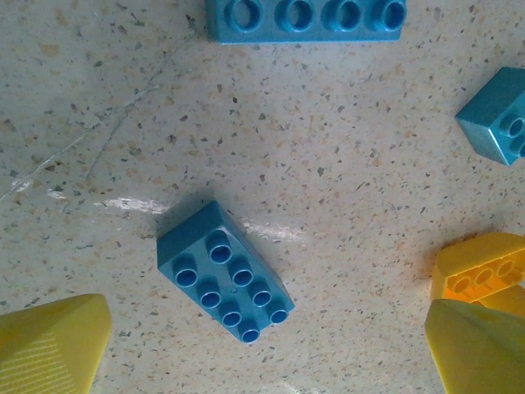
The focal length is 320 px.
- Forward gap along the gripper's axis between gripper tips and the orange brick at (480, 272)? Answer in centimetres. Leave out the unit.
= 7.9
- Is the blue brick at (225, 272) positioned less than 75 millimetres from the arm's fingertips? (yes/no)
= Yes
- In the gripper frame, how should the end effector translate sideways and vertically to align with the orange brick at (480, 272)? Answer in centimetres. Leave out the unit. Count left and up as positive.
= (-12.5, -5.0)
